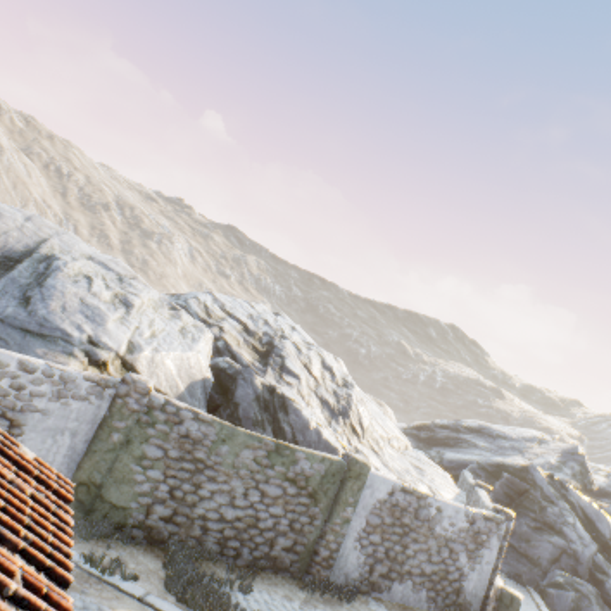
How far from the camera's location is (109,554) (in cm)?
1289

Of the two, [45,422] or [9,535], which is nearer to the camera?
[9,535]

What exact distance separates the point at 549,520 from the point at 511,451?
8.39 m

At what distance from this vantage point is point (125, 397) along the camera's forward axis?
13606 mm

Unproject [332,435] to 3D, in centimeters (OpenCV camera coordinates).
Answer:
(106, 423, 1943)

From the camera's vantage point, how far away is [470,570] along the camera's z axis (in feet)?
57.9

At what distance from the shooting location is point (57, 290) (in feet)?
50.5

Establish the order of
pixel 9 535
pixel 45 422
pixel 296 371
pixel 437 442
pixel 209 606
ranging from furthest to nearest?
pixel 437 442 → pixel 296 371 → pixel 45 422 → pixel 209 606 → pixel 9 535

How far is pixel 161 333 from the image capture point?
1716cm

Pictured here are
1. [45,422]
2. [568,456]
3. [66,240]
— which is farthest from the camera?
[568,456]

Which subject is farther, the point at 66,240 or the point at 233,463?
the point at 66,240

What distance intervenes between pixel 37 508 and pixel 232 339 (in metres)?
18.1

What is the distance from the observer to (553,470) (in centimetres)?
3144

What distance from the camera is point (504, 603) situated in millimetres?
17596

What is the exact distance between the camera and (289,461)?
599 inches

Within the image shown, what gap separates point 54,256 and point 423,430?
28774 millimetres

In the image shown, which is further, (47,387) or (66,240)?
(66,240)

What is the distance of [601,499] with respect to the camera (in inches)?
1364

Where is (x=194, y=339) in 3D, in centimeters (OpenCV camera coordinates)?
(-335, 92, 1835)

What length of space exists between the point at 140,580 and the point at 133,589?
57 centimetres

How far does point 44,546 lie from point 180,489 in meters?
10.0

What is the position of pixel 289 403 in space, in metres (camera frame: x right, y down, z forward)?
(-0.37, 2.97, 18.47)

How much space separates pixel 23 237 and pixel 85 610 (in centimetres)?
1150
